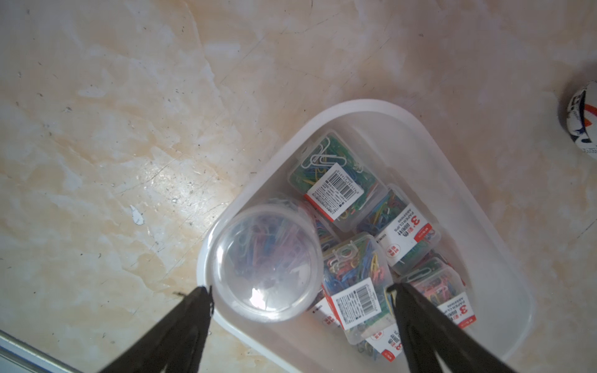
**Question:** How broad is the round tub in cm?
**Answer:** roughly 6.2 cm

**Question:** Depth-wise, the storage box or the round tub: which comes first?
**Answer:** the round tub

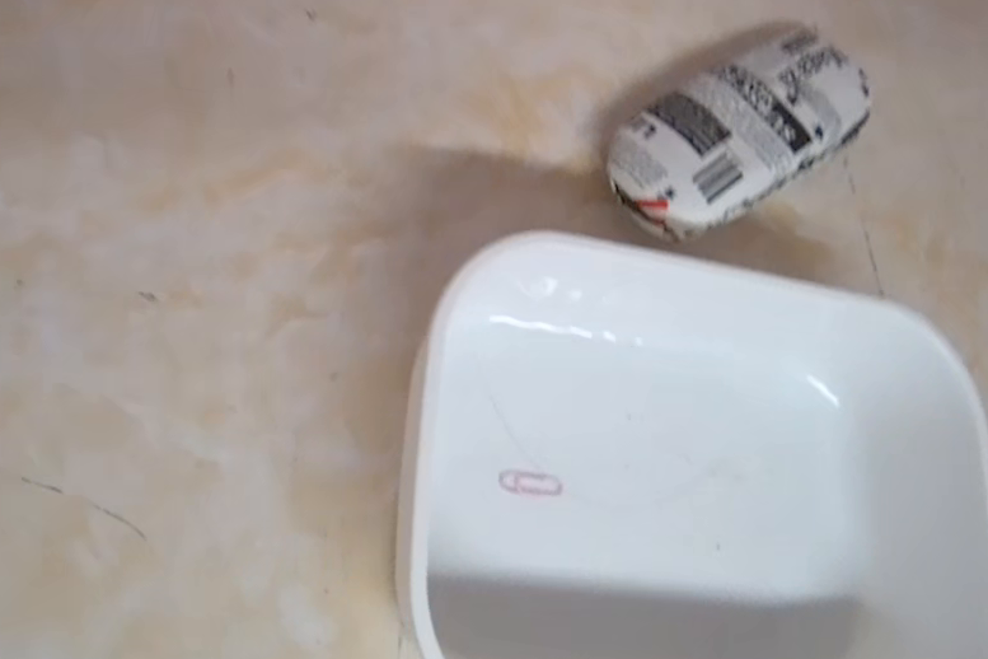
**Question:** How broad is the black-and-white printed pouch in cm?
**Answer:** roughly 6.5 cm

